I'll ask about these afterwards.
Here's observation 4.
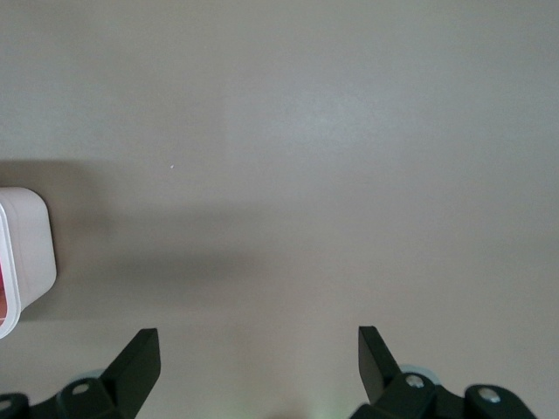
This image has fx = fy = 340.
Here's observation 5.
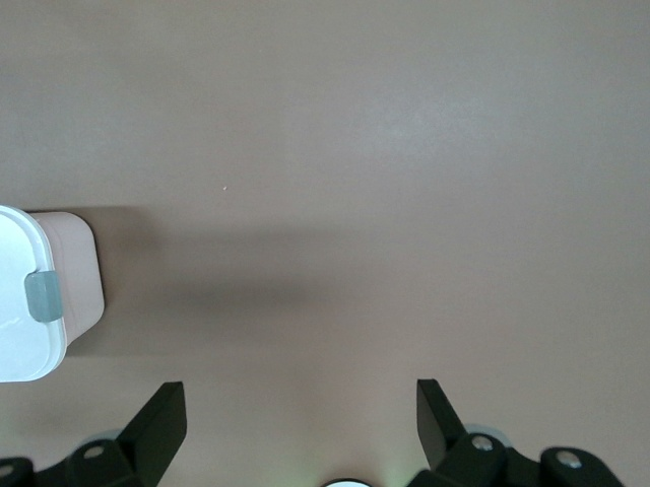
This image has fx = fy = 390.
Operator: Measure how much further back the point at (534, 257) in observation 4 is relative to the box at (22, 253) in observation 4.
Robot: About 142 millimeters.
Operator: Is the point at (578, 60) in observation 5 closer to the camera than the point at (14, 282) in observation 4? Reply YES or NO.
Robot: NO.
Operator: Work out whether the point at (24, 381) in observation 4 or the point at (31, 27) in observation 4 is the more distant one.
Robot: The point at (24, 381) in observation 4.
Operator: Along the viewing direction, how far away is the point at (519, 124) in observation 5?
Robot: About 571 millimeters.
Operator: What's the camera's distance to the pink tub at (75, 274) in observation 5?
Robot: About 567 millimeters.
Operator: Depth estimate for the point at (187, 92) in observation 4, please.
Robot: About 577 millimeters.
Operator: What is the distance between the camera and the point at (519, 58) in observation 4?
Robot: About 583 millimeters.
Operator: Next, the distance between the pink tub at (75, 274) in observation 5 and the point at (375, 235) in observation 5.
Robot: About 447 millimeters.
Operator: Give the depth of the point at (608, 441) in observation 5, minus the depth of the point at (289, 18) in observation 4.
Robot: 93 millimeters.
